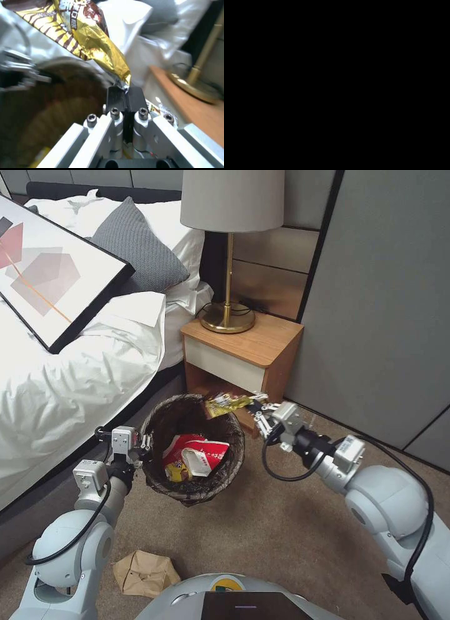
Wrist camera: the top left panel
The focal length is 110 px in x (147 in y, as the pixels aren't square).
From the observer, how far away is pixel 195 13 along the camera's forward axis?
1.581ft

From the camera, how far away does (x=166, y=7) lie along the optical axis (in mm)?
466

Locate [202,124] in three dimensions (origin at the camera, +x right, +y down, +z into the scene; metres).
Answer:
(0.240, 0.080, 0.298)

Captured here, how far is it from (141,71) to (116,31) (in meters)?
0.264

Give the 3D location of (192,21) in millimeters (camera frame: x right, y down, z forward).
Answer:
(355, -206, 497)

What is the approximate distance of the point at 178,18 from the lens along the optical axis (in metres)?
0.486

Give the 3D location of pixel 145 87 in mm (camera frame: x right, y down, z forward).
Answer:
(176, 16, 598)

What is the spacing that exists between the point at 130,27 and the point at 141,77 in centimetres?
27.9

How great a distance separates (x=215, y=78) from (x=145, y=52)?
0.950 feet

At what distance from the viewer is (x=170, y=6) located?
0.466 meters

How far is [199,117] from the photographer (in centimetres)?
31.7

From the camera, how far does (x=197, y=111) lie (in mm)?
339

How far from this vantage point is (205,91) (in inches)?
16.15

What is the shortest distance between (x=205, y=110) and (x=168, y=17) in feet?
1.020

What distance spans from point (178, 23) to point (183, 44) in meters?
0.090

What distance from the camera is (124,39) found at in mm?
333

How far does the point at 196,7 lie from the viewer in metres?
0.475
